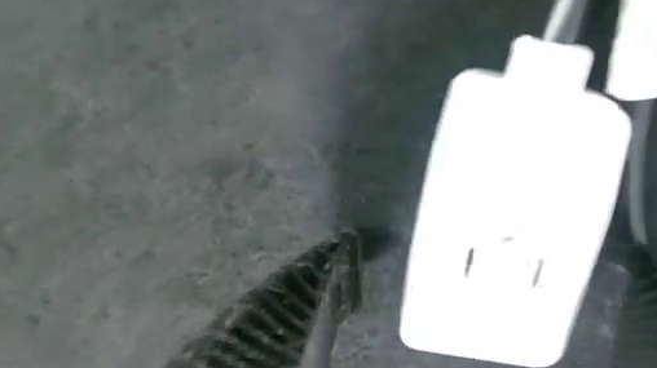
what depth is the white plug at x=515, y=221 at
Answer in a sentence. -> The white plug at x=515, y=221 is at a depth of 0.094 meters.
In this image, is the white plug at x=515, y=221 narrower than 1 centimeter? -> No
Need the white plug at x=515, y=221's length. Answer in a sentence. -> In the real world, the longest dimension of the white plug at x=515, y=221 is about 0.056 meters.
